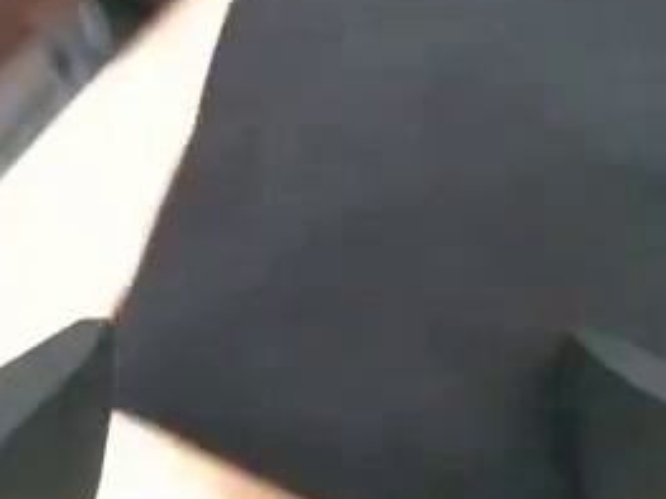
Q: Is distance camera to the spot at pixel <241, 259> smaller than 9 cm? Yes or no?
A: No.
Q: Is distance camera to the spot at pixel <274, 140> smaller than 20 cm? Yes or no?
A: Yes.
Q: Is distance camera to the spot at pixel <436, 444> smaller than 20 cm? Yes or no?
A: Yes.
Q: Is distance camera to the spot at pixel <358, 64> smaller than 7.7 cm? Yes or no?
A: No.
Q: Is distance camera to the spot at pixel <297, 246> smaller than 30 cm? Yes or no?
A: Yes.
Q: Is distance camera to the spot at pixel <249, 345> smaller than 30 cm? Yes or no?
A: Yes.
